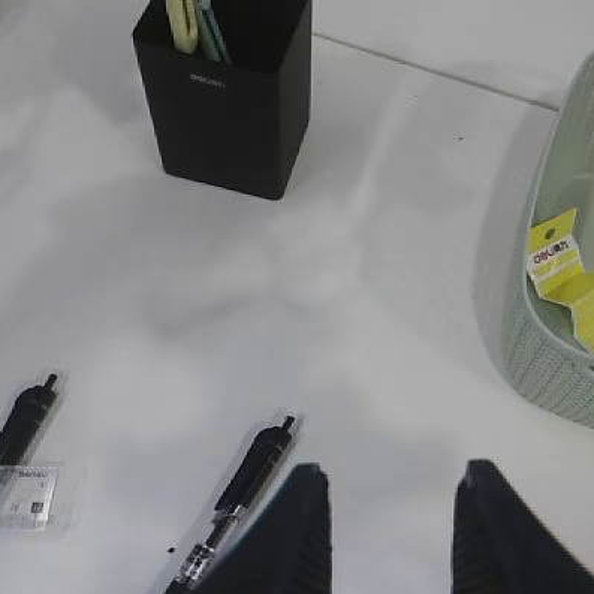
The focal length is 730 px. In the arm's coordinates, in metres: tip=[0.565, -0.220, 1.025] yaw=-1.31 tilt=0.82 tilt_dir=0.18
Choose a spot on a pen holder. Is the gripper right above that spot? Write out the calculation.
Pen holder: pixel (232, 120)
Spot straight below the gripper: (332, 585)
Gap right in the picture: about -0.060 m
Gap up in the picture: about 0.232 m
Picture right, in the arm's axes = (cos(yaw), sin(yaw)) = (cos(-1.31), sin(-1.31)) = (0.258, -0.966)
Picture up, in the arm's axes = (-sin(yaw), cos(yaw)) = (0.966, 0.258)
Move = gap right * picture right + gap up * picture up = -0.060 * (0.258, -0.966) + 0.232 * (0.966, 0.258) = (0.209, 0.118) m
Goal = tip + move = (0.565, -0.220) + (0.209, 0.118) = (0.774, -0.102) m
Distance to move = sqrt(0.209^2 + 0.118^2) = 0.240 m
Lined up (within 0.02 m)? 0.240 >= 0.02, so no
